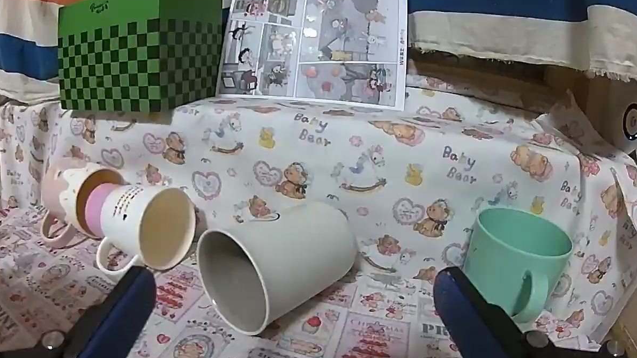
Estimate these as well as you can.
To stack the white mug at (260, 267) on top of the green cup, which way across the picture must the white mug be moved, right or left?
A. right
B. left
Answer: A
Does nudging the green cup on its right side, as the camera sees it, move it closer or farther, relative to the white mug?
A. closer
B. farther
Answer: A
